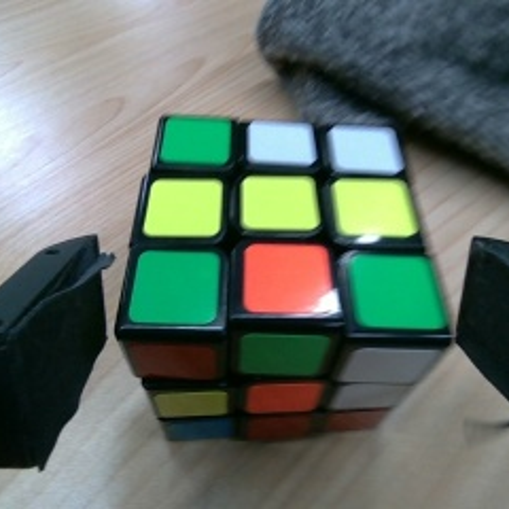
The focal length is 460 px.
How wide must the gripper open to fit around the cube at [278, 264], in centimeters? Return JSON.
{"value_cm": 5.0}
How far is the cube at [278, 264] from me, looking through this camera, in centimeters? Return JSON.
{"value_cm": 7.5}
